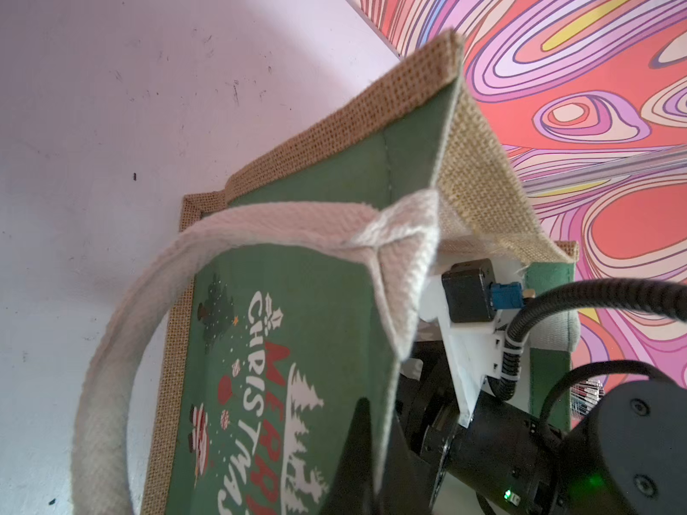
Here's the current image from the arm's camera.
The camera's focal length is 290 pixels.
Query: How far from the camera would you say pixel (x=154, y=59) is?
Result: 24.5 centimetres.
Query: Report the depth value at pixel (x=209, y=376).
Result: 18.6 centimetres.
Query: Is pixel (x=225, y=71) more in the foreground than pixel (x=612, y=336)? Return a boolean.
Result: True
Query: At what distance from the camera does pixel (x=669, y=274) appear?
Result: 57.7 centimetres.
